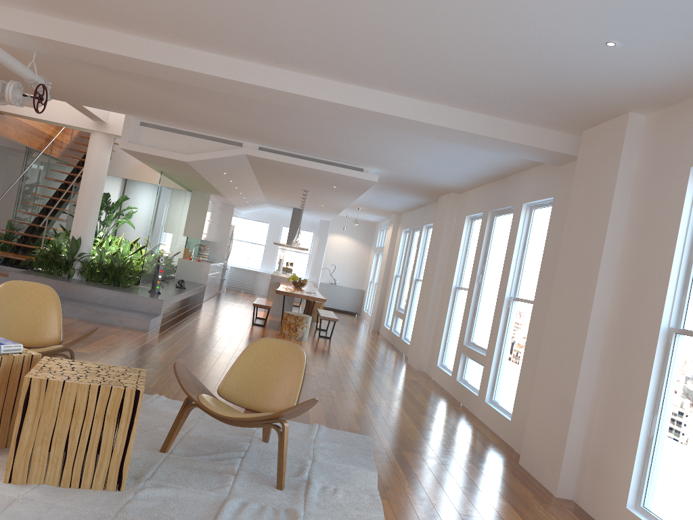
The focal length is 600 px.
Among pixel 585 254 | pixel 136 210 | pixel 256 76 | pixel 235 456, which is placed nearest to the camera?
pixel 235 456

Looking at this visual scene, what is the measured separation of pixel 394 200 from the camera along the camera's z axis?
11.3 m

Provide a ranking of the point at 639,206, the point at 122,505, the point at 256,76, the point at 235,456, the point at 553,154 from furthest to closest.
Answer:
the point at 553,154, the point at 256,76, the point at 639,206, the point at 235,456, the point at 122,505

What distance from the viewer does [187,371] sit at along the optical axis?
3806 millimetres

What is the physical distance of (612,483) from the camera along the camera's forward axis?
3854 mm

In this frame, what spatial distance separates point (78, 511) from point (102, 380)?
623 mm

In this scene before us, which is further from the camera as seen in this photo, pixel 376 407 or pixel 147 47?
pixel 376 407

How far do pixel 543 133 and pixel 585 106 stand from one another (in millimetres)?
734

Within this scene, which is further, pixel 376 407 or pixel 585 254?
pixel 376 407

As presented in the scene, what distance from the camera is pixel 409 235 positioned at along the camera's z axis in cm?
1219

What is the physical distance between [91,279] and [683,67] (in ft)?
26.3

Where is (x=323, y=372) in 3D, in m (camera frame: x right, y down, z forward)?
(-0.28, 1.37, 7.30)

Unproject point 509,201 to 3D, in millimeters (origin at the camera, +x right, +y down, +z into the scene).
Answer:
(1839, -659, 6754)

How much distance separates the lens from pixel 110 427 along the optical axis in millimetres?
2968

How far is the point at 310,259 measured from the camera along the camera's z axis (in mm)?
17985

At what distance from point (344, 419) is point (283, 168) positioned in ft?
14.5

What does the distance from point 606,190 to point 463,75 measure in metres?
1.35

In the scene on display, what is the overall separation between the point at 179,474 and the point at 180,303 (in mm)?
8517

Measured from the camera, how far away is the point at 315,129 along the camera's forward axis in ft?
21.2

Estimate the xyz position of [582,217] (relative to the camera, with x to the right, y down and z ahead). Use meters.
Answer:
(1.84, -0.33, 4.69)

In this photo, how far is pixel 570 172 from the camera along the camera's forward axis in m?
5.36

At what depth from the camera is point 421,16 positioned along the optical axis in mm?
3405

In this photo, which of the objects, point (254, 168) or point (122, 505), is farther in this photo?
point (254, 168)
